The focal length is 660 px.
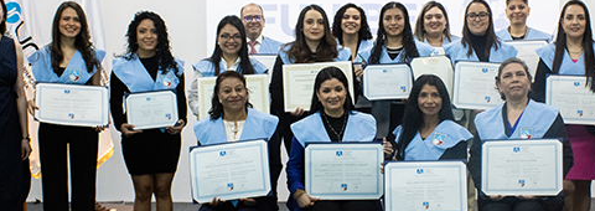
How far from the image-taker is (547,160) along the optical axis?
10.0 feet

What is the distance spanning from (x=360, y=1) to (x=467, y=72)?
2.56m

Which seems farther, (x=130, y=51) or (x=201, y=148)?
(x=130, y=51)

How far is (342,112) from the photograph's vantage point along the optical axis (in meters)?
3.43

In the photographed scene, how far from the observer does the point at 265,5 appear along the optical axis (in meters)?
6.30

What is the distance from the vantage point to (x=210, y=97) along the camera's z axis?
3.92 meters

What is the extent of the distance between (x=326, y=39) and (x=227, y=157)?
1171mm

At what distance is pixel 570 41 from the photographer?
389cm

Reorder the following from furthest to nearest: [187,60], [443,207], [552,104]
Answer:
[187,60] > [552,104] > [443,207]

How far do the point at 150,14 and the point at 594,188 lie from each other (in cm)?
482

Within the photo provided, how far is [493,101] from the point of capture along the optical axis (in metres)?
3.78

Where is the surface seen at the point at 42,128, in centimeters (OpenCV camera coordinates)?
(-143, 13, 382)

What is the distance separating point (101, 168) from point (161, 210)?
3.12 meters

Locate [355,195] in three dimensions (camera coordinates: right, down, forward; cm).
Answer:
(28, 44, 321)

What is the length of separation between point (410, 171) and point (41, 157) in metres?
2.13

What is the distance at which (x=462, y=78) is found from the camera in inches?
150

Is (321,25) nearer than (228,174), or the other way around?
(228,174)

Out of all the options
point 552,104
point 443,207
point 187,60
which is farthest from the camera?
point 187,60

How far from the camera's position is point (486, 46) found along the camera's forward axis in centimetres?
402

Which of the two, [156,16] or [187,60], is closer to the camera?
[156,16]

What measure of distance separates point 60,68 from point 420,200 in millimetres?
2170

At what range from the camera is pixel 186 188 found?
686cm

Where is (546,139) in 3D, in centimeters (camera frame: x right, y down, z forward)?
(117, 16, 304)
